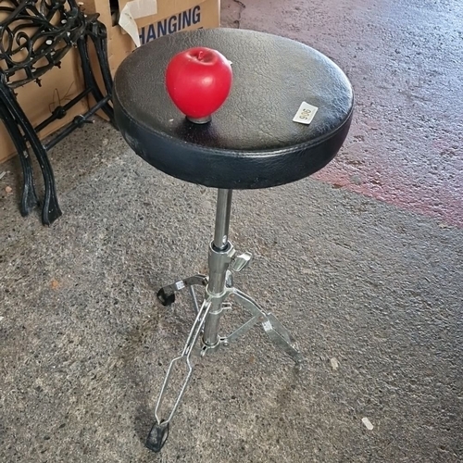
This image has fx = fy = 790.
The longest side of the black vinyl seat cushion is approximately 11.9 inches.
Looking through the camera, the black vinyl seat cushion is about 40.3 inches away.
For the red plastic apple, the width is 3.0 inches.
